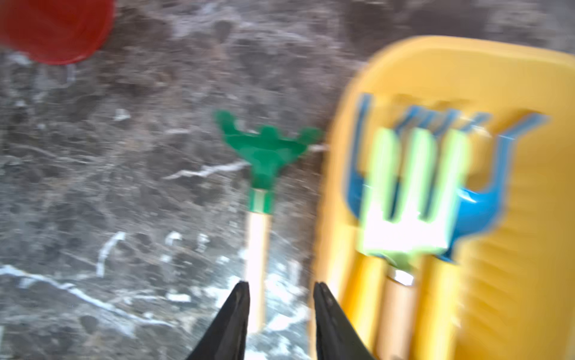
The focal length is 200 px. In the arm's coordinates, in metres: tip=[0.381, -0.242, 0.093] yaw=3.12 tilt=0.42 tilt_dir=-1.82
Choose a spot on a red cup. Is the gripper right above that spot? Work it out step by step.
Red cup: at (57, 30)
Going straight down, the gripper lands at: (273, 236)
Error right in the picture ≈ -0.153 m
Error up in the picture ≈ 0.148 m
Picture right, in the arm's axes = (cos(yaw), sin(yaw)) = (cos(3.12), sin(3.12)) = (-1.000, 0.022)
Picture up, in the arm's axes = (-sin(yaw), cos(yaw)) = (-0.022, -1.000)
Move = error right × picture right + error up × picture up = -0.153 × (-1.000, 0.022) + 0.148 × (-0.022, -1.000) = (0.150, -0.151) m
Goal = tip + move = (0.381, -0.242) + (0.150, -0.151) = (0.531, -0.393) m
Length of the move = √(0.150² + (-0.151)²) = 0.213 m
Lined up (within 0.02 m)? 0.213 ≥ 0.02, so no
